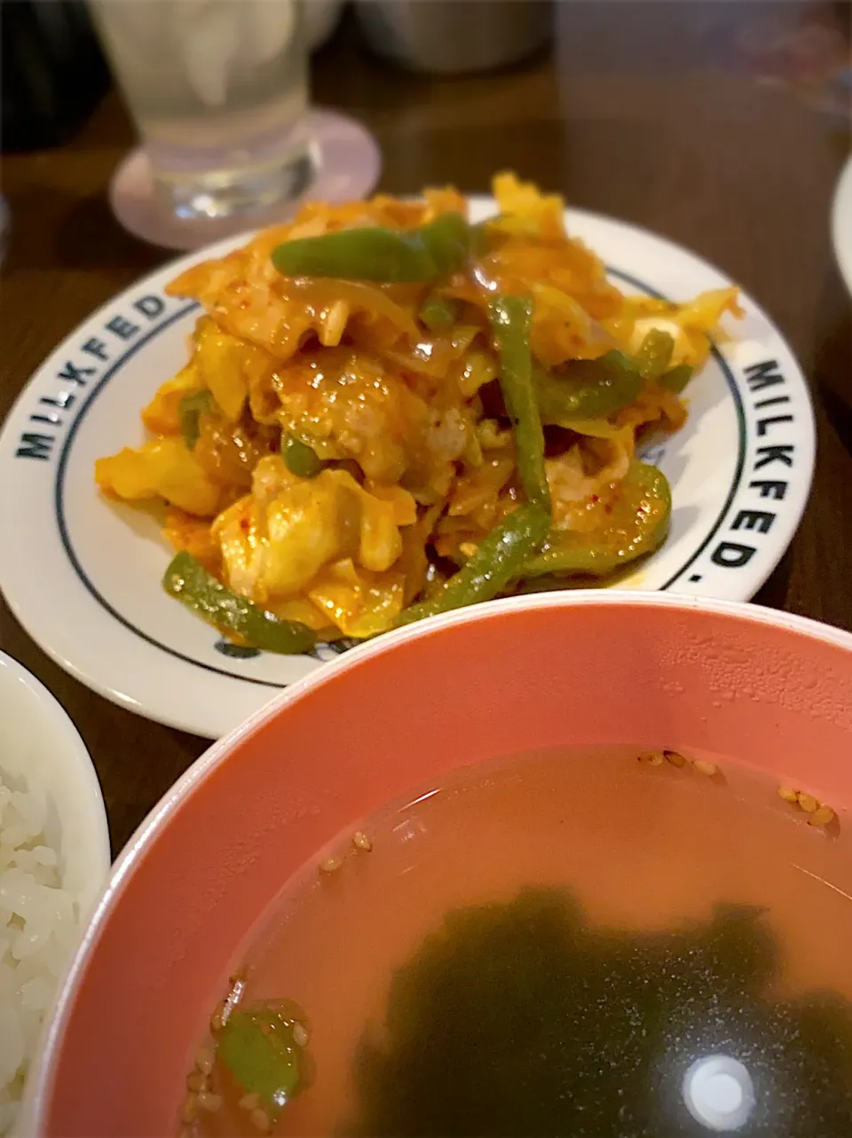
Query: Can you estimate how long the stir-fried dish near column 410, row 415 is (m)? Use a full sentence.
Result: The maximum extent of the stir-fried dish near column 410, row 415 is roughly 0.17 metres.
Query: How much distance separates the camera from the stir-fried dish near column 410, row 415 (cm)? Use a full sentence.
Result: The camera sees the stir-fried dish near column 410, row 415 at a depth of 40 centimetres.
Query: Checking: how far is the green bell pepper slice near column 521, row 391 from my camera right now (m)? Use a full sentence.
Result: Along the camera's viewing axis, the green bell pepper slice near column 521, row 391 is 0.40 metres out.
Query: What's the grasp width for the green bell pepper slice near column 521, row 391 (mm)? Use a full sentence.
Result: The real width of the green bell pepper slice near column 521, row 391 is roughly 8 millimetres.
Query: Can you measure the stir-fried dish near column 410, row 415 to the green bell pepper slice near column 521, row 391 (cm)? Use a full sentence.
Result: The Euclidean distance from the stir-fried dish near column 410, row 415 to the green bell pepper slice near column 521, row 391 measures 3 centimetres.
